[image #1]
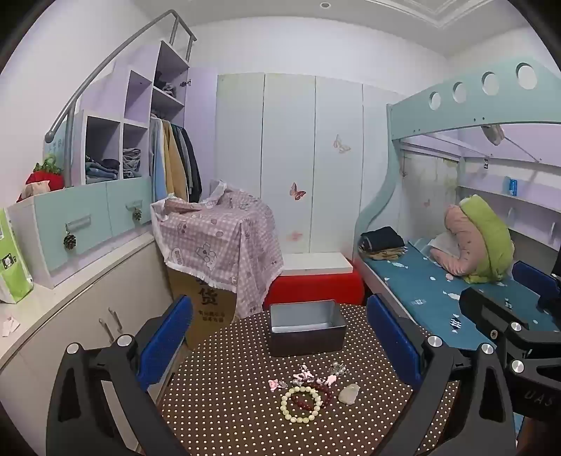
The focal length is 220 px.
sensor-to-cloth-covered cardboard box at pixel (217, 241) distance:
92.2 cm.
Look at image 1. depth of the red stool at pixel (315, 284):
145.9 cm.
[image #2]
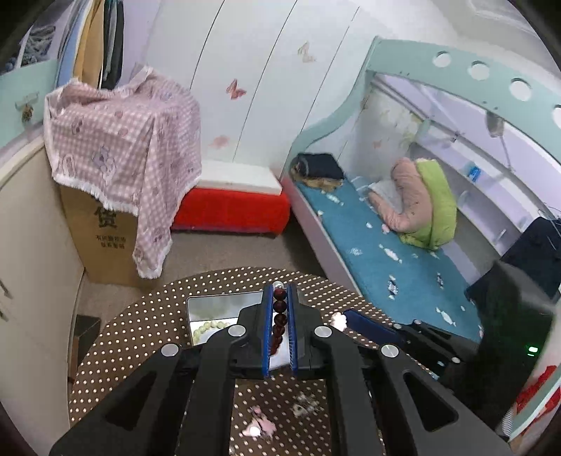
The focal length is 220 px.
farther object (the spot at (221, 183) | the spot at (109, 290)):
The spot at (221, 183).
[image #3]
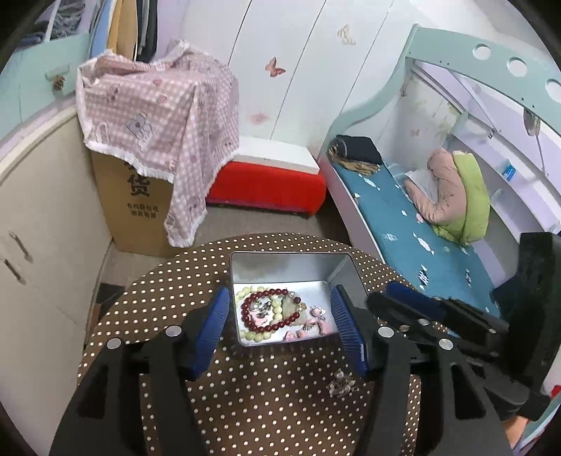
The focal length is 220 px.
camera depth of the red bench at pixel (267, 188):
126.1 cm.
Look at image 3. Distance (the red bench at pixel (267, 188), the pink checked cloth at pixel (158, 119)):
81.9 cm.
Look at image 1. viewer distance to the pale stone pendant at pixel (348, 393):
27.2 cm.
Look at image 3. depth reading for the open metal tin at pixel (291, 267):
24.9 cm.
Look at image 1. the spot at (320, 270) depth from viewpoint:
148.7 cm.
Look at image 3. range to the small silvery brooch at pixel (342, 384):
19.7 cm.
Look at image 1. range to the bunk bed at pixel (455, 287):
101.9 cm.
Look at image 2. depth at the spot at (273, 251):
145.2 cm.
